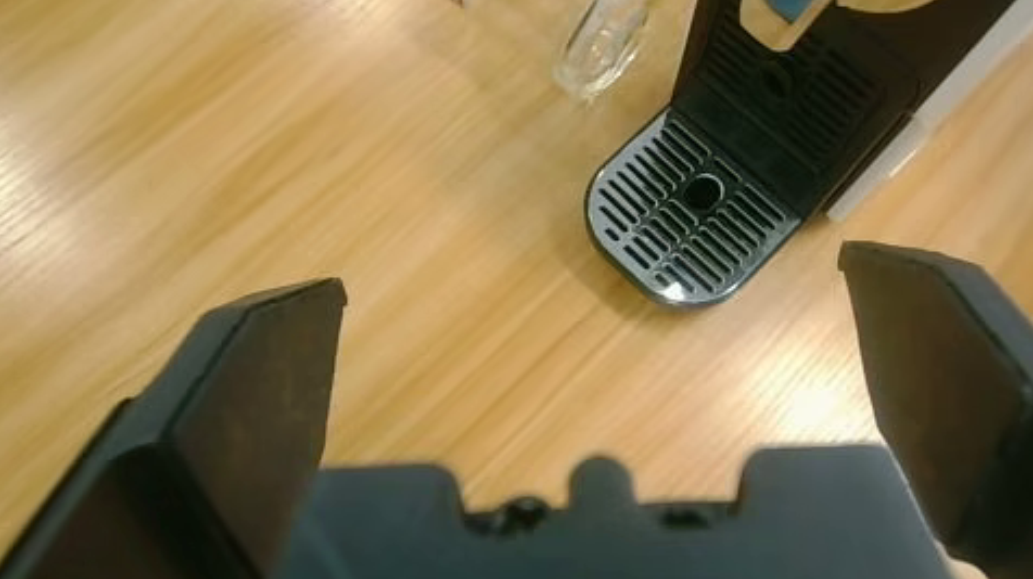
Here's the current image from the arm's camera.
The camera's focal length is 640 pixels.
| the drip tray distance to camera | 29.0 centimetres |
| the drip tray width across | 8.1 centimetres |
